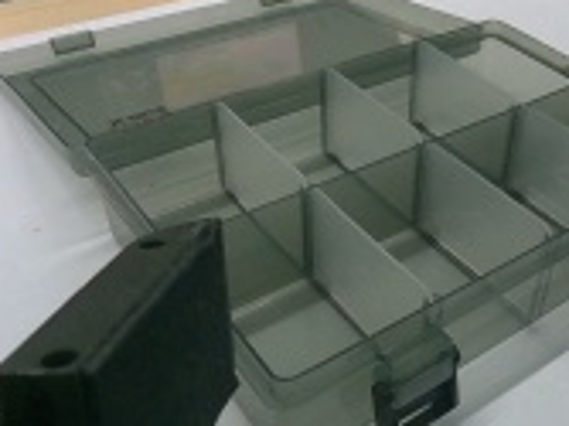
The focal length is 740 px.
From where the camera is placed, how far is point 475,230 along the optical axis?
0.827ft

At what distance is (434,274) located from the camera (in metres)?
0.267

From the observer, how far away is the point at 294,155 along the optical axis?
1.055 ft

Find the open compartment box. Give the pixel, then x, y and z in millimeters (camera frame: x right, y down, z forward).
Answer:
[366, 185], at (29, -9, 256)

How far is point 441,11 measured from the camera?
17.18 inches

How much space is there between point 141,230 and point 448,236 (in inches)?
4.19

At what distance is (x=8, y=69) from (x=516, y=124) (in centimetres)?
24.7

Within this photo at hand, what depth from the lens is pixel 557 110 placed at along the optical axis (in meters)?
0.290

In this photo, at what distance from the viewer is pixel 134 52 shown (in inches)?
15.78

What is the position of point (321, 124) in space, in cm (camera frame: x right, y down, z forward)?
(1.7, -3.8, 31.8)

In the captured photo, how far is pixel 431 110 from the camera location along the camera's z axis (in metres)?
0.329

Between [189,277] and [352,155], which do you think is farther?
[352,155]

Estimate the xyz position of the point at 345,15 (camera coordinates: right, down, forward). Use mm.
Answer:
(38, -118, 441)

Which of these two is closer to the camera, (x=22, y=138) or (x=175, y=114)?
(x=175, y=114)

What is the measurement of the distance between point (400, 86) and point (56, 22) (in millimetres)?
254

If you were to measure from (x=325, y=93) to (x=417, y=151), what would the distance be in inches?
2.47

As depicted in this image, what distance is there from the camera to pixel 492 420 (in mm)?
217

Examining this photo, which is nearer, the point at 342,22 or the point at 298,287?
the point at 298,287
